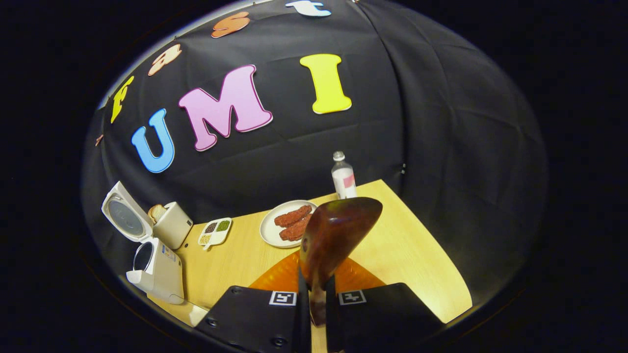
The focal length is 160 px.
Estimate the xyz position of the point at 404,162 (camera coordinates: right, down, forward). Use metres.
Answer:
(0.477, -0.110, 0.741)

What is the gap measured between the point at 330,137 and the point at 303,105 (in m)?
0.180

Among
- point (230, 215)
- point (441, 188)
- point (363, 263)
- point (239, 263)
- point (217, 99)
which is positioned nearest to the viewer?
point (363, 263)

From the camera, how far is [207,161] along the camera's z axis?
0.549 metres

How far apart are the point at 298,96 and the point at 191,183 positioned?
64.9 cm

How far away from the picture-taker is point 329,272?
7.6 cm

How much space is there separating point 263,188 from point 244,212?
189 millimetres

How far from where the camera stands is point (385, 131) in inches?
25.17

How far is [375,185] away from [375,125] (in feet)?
1.019

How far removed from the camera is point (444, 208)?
54.8 centimetres

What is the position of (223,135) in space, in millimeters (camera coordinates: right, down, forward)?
(-359, -201, 520)

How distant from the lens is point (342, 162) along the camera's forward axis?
41.3 centimetres

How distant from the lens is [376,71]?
499 mm

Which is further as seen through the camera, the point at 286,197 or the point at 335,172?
the point at 286,197

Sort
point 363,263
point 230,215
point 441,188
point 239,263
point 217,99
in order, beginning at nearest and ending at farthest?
point 363,263, point 239,263, point 217,99, point 441,188, point 230,215

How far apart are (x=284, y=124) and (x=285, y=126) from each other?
12 mm

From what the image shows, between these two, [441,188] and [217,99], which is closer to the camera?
[217,99]

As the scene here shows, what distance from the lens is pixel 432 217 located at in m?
0.635

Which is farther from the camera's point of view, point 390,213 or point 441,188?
point 441,188

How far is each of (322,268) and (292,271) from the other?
0.118 ft

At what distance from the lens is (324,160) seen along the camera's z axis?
2.134 feet

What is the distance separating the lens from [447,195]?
0.520 m

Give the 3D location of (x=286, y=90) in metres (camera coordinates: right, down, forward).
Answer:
(-0.109, -0.383, 0.491)
